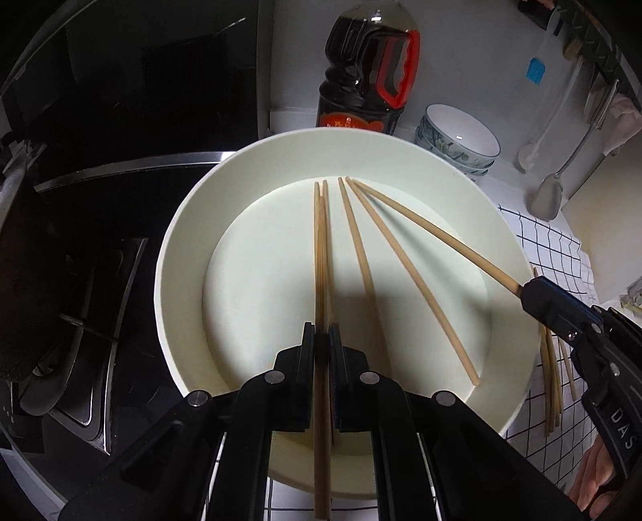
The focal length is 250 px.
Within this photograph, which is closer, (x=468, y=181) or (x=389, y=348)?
(x=389, y=348)

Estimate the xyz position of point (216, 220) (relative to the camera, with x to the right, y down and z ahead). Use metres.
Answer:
(-0.087, -0.039, 0.188)

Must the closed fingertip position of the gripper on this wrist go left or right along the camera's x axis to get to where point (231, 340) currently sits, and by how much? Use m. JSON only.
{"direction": "left", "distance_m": 0.064}

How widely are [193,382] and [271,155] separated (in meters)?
0.190

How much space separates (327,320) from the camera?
0.560ft

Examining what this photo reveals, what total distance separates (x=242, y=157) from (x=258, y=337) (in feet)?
0.472

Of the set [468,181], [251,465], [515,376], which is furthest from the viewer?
[468,181]

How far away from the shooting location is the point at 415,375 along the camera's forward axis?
0.546 feet

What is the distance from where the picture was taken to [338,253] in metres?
0.210

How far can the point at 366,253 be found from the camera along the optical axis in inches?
8.44

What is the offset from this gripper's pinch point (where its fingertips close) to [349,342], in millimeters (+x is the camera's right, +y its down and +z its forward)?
(21, 20, 44)

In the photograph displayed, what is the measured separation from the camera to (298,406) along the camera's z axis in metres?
0.067

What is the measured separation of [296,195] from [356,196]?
6.2 centimetres

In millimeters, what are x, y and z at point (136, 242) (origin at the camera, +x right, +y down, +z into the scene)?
(-206, -29, 217)

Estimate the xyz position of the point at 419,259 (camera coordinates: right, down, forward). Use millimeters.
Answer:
(93, -8, 220)

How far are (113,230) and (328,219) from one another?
0.262 m

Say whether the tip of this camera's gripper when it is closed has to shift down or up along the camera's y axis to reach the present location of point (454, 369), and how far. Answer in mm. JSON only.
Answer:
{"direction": "down", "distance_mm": 50}

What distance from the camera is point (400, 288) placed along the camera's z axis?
0.202m

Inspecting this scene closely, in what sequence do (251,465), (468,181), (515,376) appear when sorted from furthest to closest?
(468,181) → (515,376) → (251,465)

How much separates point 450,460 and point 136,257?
290 millimetres

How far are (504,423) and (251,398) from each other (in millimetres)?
154

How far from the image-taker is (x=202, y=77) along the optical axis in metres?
0.190

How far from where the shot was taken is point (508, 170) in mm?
356

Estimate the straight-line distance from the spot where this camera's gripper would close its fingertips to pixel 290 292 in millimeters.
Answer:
64

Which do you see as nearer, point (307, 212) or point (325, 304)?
point (325, 304)

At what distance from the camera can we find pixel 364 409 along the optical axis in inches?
2.65

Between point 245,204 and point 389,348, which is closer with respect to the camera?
point 389,348
